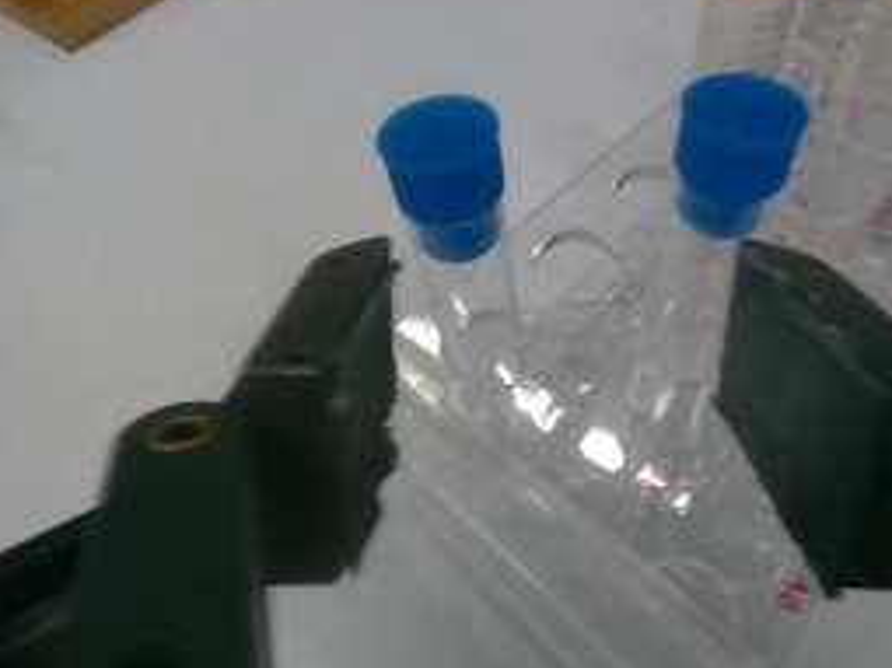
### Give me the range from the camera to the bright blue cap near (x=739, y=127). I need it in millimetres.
96 mm

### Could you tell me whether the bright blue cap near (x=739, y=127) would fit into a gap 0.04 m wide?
yes

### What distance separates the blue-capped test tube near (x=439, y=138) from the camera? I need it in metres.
0.097 m

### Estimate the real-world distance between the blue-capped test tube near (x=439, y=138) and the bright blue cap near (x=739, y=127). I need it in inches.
1.5 in

